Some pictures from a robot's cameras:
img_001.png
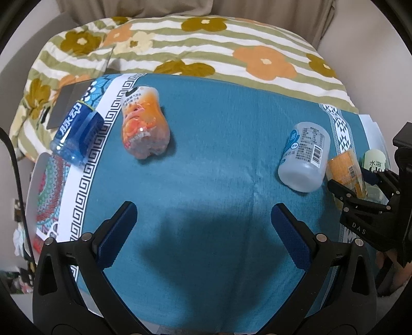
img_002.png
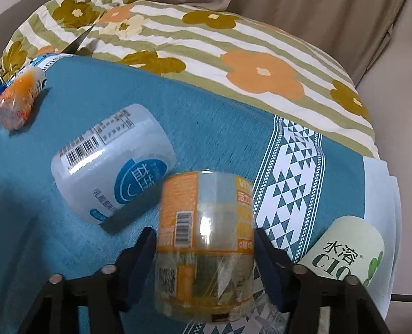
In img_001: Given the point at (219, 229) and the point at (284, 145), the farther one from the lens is the point at (284, 145).
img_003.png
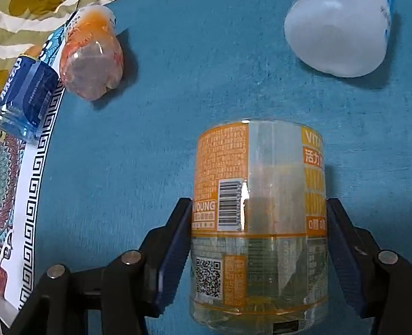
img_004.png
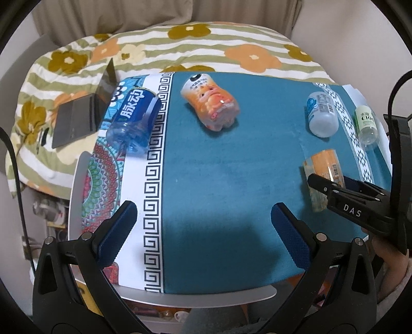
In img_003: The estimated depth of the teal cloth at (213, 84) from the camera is seven inches.
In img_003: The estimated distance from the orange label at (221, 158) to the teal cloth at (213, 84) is four inches.
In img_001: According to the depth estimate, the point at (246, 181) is eight inches from the camera.
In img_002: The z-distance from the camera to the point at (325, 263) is four inches.
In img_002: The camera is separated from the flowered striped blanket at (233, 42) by twenty-four inches.
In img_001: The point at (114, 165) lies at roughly eight inches from the camera.
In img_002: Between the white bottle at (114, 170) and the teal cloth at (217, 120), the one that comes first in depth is the white bottle.
